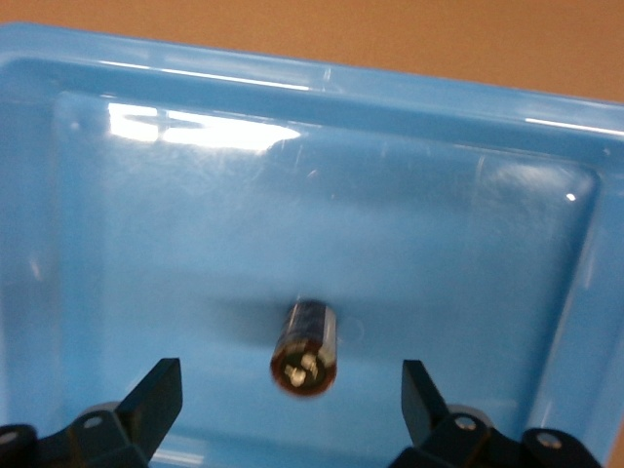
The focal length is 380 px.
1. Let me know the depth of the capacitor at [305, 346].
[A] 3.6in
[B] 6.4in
[B]
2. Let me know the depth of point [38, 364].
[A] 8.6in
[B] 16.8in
[A]
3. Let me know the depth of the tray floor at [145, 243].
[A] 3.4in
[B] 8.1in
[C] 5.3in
[B]
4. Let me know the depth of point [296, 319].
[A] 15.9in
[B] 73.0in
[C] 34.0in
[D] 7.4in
[D]
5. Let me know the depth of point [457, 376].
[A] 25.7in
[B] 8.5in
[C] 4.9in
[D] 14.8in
[B]
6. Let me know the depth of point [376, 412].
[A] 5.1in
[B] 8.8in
[B]
